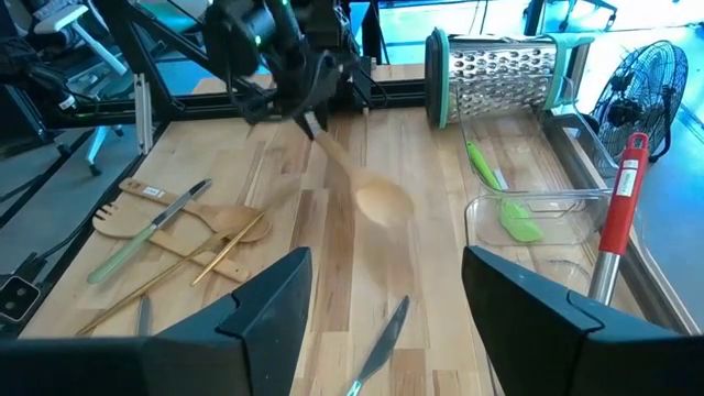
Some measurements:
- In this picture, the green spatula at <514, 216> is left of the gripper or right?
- That's right.
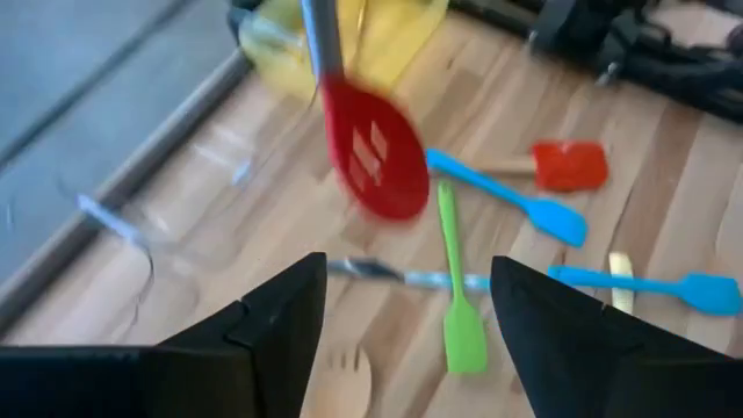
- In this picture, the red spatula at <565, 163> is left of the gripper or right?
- That's right.
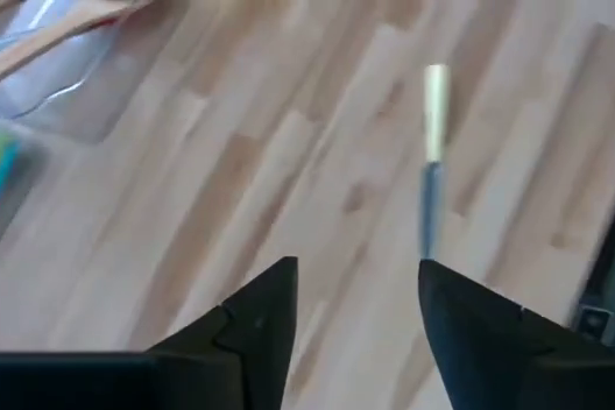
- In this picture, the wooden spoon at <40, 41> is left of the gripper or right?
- That's left.
